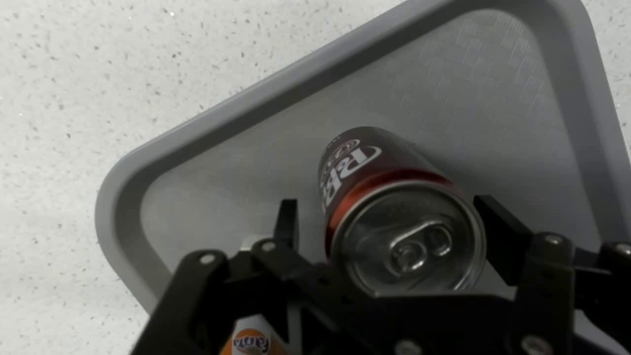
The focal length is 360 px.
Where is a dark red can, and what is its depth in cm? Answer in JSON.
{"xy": [406, 244], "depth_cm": 13.5}
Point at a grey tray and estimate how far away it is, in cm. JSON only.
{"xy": [437, 75], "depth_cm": 20.9}
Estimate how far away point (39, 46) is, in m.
0.201
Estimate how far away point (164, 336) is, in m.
0.080
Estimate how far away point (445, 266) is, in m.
0.139
